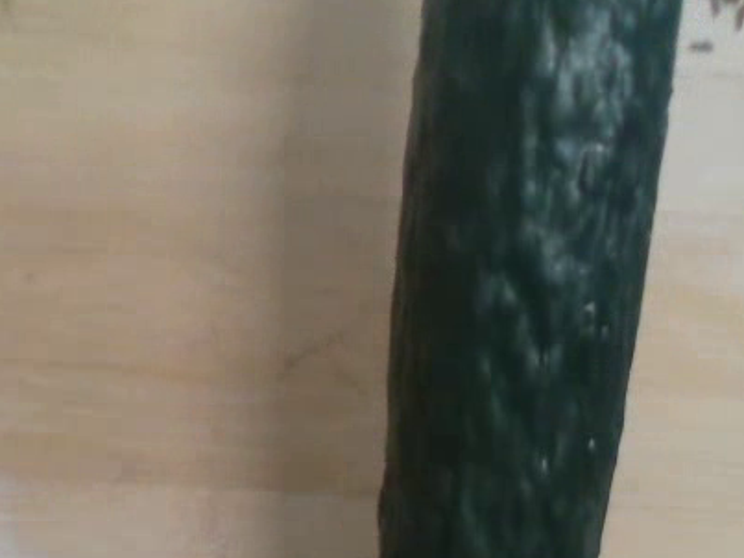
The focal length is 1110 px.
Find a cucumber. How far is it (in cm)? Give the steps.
Pixel: (540, 109)
Edge pixels: (390, 369), (625, 397)
Apparent span = √((625 - 390)² + (397 - 369)²) = 237 px
True span ≈ 2.8 cm
Distance from the camera = focal length · true span / apparent span = 1110 · 2.8 / 237 = 13.1 cm
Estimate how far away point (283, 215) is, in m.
0.186
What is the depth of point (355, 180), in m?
0.187
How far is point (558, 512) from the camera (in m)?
0.136
